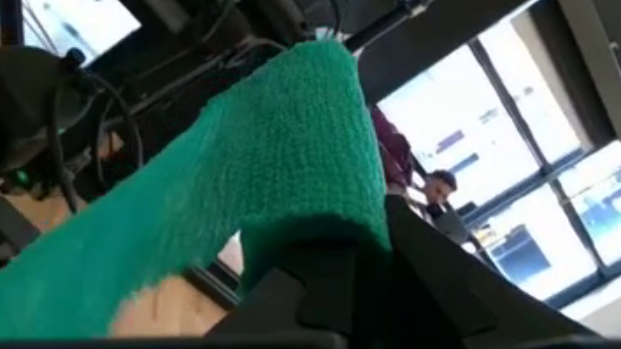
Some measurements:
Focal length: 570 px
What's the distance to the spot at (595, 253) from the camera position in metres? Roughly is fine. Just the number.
4.6
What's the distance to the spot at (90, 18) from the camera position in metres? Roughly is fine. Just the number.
2.8
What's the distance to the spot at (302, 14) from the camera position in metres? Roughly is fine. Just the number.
0.5
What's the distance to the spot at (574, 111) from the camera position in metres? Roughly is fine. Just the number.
3.9
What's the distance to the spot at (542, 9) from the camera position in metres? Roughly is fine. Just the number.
3.6
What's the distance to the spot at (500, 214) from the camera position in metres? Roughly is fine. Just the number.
4.3
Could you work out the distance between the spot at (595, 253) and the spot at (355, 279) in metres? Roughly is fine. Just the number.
5.1
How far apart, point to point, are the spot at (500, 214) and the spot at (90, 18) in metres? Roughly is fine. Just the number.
3.2
